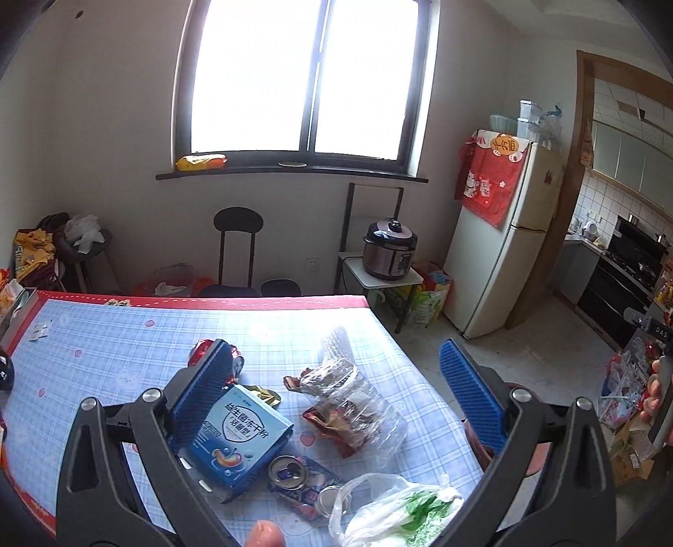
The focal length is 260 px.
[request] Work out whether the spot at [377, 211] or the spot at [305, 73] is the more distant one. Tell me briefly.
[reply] The spot at [377, 211] is further away.
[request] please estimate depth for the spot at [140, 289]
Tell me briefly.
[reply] Its depth is about 113 centimetres.
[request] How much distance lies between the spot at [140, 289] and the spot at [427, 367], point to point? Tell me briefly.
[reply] About 171 centimetres.
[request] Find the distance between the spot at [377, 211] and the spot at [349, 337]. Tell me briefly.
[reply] It comes to 114 centimetres.
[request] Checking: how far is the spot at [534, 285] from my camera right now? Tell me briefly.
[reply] Depth: 157 centimetres.
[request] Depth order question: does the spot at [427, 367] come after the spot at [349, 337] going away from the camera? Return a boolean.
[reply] True
